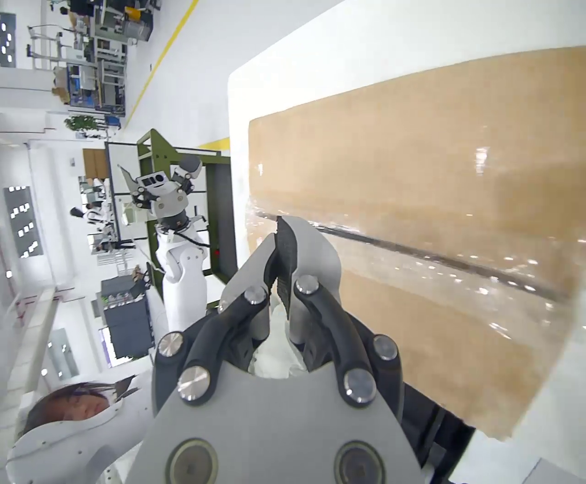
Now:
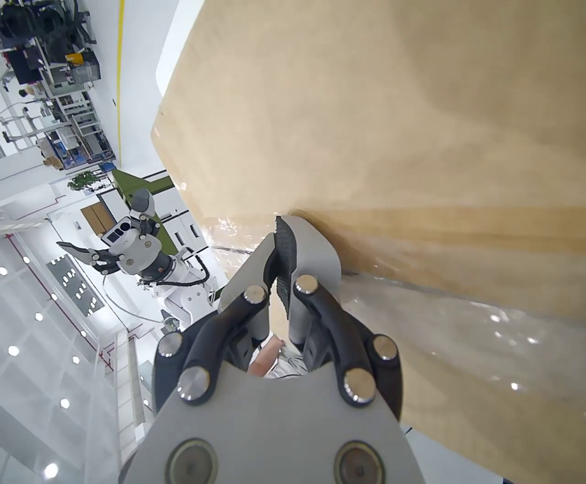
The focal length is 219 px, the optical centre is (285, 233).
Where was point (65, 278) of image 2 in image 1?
[15, 210]
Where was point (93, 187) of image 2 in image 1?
[87, 133]
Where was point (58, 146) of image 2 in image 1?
[73, 81]
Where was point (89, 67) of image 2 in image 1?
[142, 26]
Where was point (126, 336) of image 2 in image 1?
[51, 294]
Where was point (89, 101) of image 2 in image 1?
[124, 54]
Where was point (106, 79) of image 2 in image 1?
[152, 44]
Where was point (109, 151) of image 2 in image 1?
[121, 107]
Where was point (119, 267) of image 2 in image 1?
[150, 206]
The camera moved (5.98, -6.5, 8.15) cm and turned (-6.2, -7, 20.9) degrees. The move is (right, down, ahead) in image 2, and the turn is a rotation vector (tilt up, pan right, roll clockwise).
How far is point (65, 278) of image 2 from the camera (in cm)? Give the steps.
Same point in image 1: (15, 210)
Lens distortion: too large to triangulate
Estimated depth ≈ 516.4 cm
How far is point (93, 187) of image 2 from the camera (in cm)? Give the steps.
Same point in image 1: (87, 133)
Lens distortion: too large to triangulate
Estimated depth ≈ 513.8 cm
